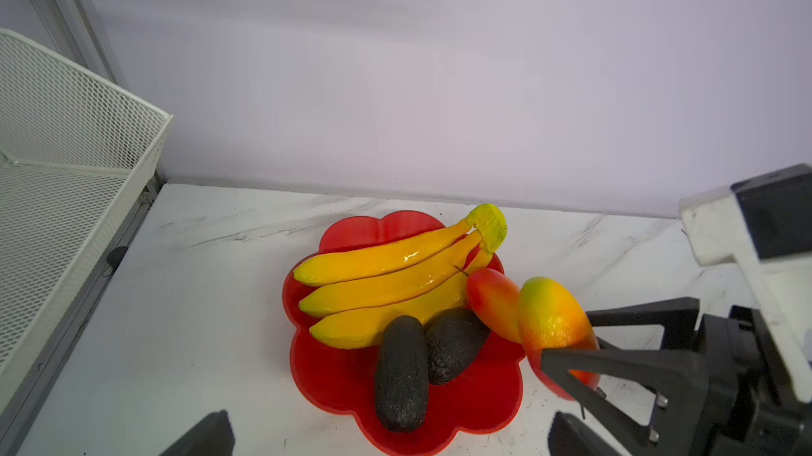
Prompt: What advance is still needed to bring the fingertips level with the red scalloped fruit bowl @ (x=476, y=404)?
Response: 5.6 in from the fingertips.

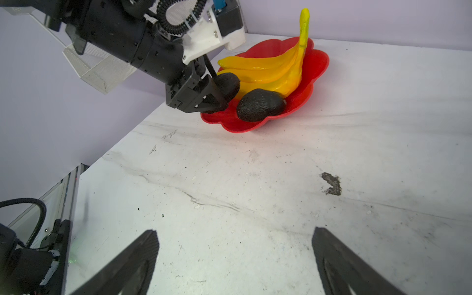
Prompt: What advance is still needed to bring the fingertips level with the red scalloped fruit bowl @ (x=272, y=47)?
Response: 14.5 in from the fingertips.

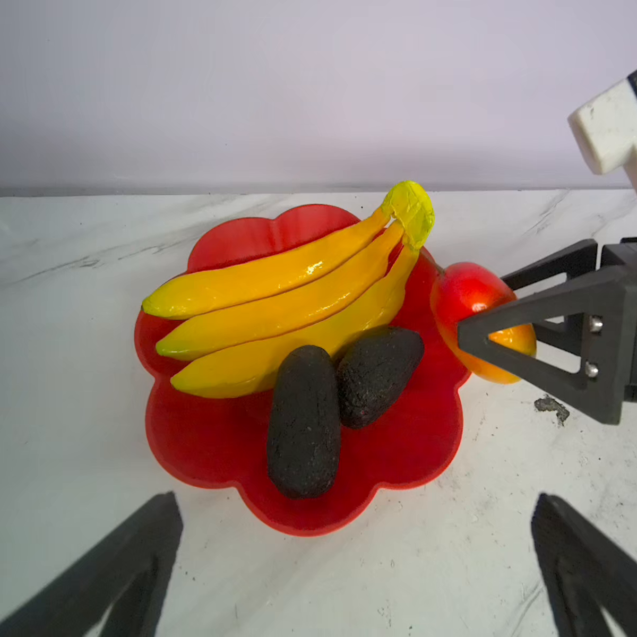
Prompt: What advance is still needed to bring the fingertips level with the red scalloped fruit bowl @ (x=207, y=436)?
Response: 4.8 in from the fingertips.

